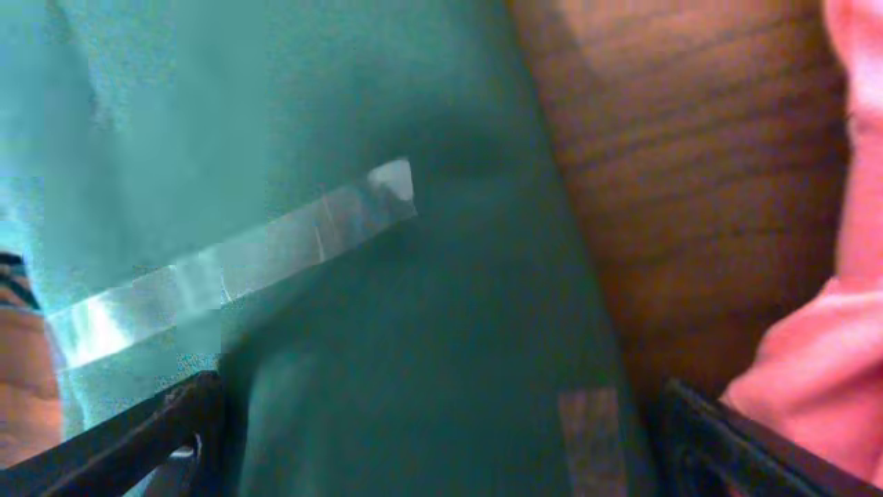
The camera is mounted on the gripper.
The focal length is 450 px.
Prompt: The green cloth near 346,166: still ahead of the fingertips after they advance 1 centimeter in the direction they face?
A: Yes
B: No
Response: A

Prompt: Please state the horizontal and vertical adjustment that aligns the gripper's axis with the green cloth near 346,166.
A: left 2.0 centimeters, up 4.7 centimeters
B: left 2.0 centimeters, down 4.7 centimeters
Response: A

